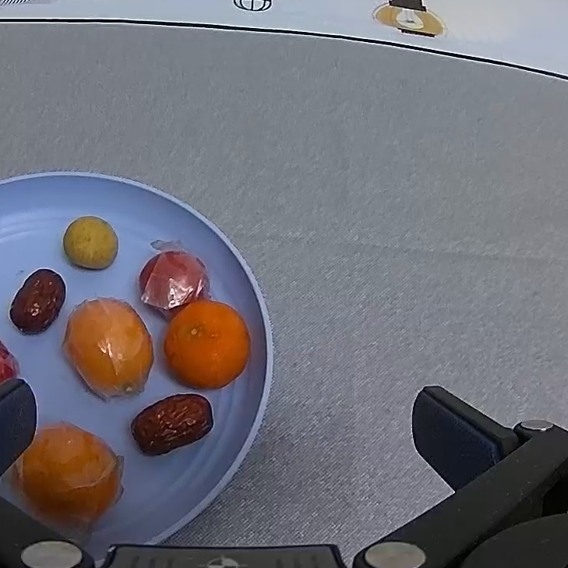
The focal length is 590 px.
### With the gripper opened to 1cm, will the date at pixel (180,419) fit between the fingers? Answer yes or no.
No

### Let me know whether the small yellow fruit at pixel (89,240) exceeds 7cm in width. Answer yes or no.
No

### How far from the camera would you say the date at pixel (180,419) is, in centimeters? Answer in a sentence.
The z-distance from the camera to the date at pixel (180,419) is 22.4cm.

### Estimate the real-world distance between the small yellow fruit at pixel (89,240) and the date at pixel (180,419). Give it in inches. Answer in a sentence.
A string stretched from the small yellow fruit at pixel (89,240) to the date at pixel (180,419) would measure 3.9in.

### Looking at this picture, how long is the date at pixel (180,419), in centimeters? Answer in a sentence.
From one end to the other, the date at pixel (180,419) is roughly 3.3cm.

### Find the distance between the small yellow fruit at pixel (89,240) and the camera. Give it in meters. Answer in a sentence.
From the lens, the small yellow fruit at pixel (89,240) is about 0.276m away.

